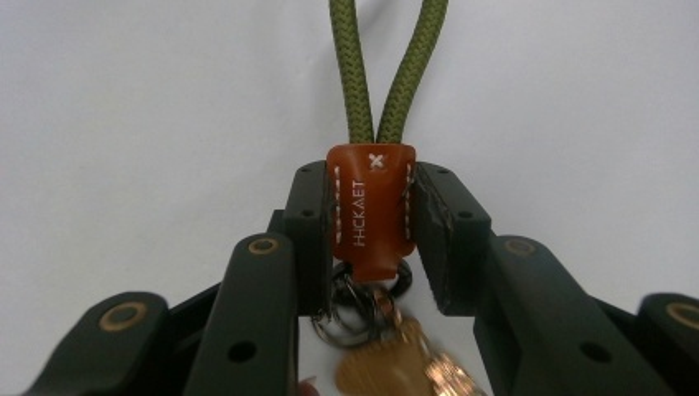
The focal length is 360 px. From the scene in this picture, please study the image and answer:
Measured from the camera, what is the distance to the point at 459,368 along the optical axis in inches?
5.27

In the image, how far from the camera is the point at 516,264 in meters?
0.069

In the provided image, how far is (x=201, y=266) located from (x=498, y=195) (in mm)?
113

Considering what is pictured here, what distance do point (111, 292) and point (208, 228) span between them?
0.040 metres

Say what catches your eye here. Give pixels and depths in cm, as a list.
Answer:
- brass key (396, 372): 12.7 cm

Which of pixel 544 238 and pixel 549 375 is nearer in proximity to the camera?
pixel 549 375

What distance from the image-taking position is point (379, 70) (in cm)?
13.3

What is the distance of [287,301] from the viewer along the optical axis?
60 millimetres

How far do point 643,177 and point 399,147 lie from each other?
0.379 ft

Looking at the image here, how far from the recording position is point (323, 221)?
3.20 inches

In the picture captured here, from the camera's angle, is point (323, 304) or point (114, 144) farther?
point (114, 144)

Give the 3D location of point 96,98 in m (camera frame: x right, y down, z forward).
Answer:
(-0.088, -0.035, 0.123)

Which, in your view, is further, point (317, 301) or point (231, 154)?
point (231, 154)

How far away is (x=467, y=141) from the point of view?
0.446ft

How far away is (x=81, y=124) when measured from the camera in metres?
0.123

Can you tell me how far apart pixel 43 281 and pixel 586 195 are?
0.662 ft

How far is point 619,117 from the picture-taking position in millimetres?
142

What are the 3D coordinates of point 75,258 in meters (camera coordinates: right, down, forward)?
(-0.095, 0.021, 0.123)
